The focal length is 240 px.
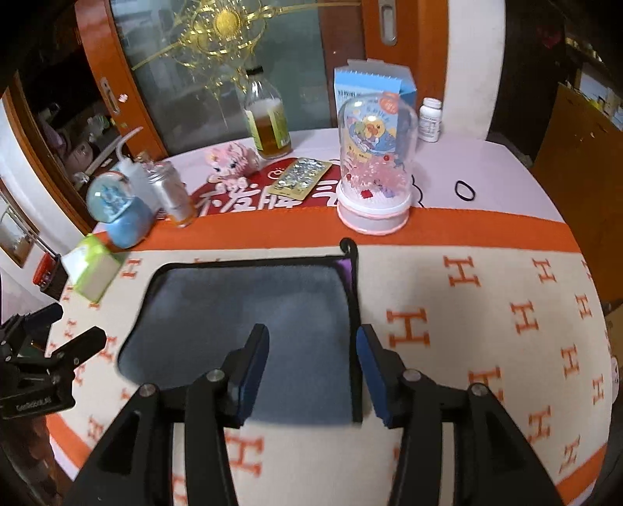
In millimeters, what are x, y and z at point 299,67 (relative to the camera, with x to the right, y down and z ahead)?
(-32, -483, 422)

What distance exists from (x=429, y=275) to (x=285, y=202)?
23.9 cm

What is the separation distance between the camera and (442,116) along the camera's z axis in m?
0.439

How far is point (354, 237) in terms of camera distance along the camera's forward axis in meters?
0.311

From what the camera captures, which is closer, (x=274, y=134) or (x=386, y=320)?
(x=386, y=320)

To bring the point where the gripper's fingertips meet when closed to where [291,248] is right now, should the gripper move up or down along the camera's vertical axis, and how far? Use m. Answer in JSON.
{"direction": "up", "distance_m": 0.062}

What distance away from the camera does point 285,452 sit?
17.9 cm

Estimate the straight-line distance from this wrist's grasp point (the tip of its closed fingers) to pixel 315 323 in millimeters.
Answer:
115

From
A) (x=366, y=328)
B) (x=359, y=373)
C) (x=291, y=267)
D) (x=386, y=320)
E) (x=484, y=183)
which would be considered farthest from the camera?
(x=484, y=183)

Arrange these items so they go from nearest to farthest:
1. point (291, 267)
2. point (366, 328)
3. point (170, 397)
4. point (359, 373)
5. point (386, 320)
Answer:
1. point (170, 397)
2. point (366, 328)
3. point (359, 373)
4. point (386, 320)
5. point (291, 267)

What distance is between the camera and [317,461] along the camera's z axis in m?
0.172

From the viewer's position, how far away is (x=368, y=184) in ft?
0.905

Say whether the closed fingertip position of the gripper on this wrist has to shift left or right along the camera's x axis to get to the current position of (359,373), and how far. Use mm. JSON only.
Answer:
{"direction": "right", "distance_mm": 43}

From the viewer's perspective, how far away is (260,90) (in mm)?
336

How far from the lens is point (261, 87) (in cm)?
33.2

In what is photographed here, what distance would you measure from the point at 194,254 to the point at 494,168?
2.033ft

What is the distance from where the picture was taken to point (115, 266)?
32.8cm

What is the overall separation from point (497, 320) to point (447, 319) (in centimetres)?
7.3

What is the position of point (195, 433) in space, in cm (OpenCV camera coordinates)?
(-3.3, 4.6, 4.8)

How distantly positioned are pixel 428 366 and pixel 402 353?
3.3 centimetres

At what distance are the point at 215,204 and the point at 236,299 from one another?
0.690ft

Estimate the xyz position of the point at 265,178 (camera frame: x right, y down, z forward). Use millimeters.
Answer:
(-88, -165, 414)

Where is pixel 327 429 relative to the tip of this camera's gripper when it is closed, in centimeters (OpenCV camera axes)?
(1.3, 11.9, 6.0)

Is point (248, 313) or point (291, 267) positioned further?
point (291, 267)

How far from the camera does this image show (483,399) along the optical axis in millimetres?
57

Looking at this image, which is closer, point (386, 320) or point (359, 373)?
point (359, 373)

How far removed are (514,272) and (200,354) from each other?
42.2cm
